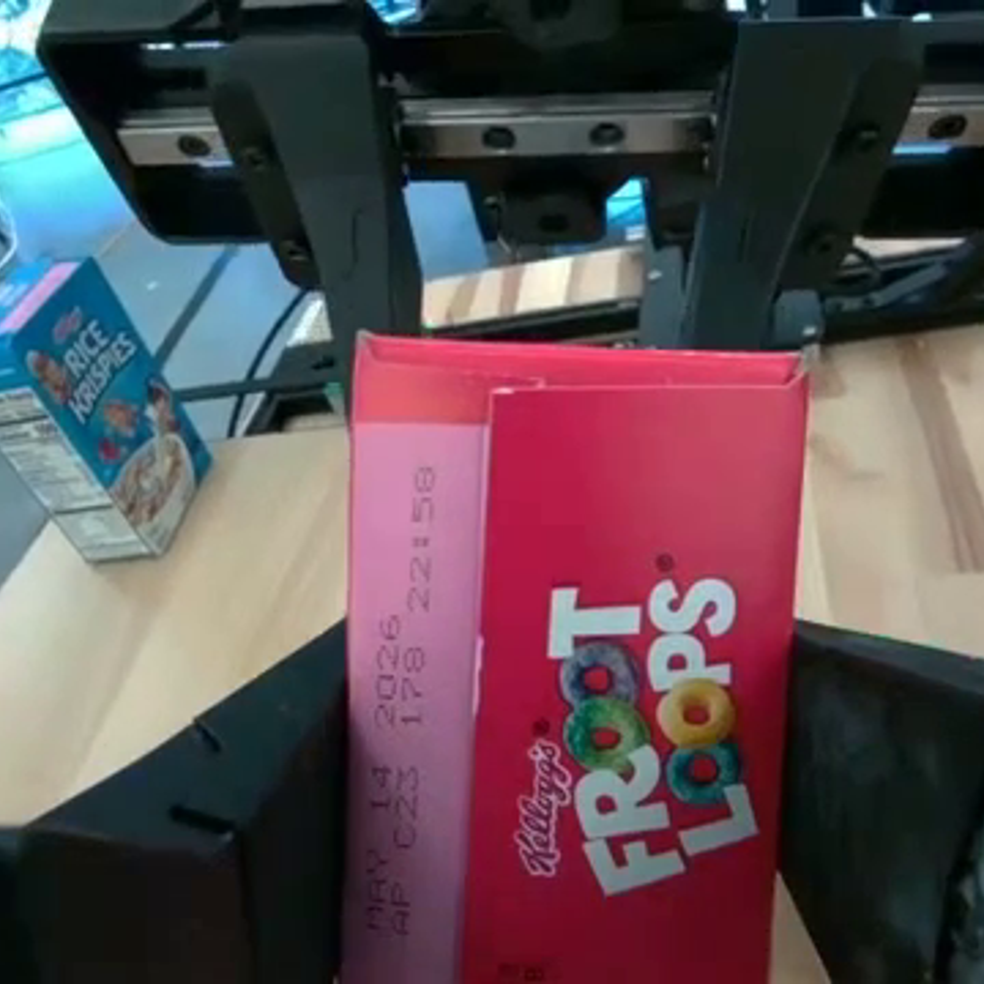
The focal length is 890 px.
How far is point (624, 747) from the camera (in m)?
0.086
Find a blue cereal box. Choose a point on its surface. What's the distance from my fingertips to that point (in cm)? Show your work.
Where the fingertips would meet: at (543, 657), depth ≈ 11.0 cm
Blue cereal box: at (50, 370), depth ≈ 38.4 cm
Forward = object depth − fingertip depth = 38.4 − 11.0 = 27.4 cm
Right of the fingertips ≈ -18.9 cm
Down from the fingertips ≈ -7.7 cm
Distance = √(forward² + right² + down²) = √(27.4² + (-18.9)² + (-7.7)²) = 34.2 cm
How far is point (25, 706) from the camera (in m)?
0.387
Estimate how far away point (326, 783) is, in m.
0.075
